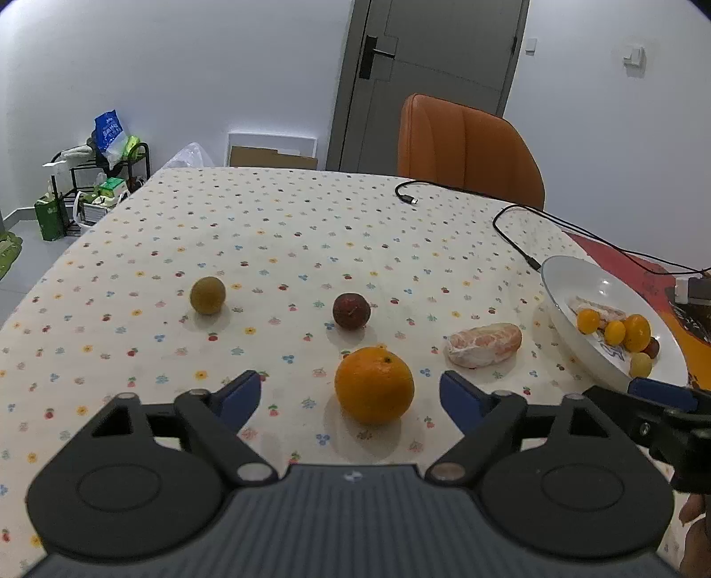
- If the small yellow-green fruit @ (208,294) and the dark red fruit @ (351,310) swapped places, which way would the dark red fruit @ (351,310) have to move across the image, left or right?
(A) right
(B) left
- B
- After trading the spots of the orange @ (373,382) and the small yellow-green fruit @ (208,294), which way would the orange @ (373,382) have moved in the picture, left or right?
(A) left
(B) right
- A
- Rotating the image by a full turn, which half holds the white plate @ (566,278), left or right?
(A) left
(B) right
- B
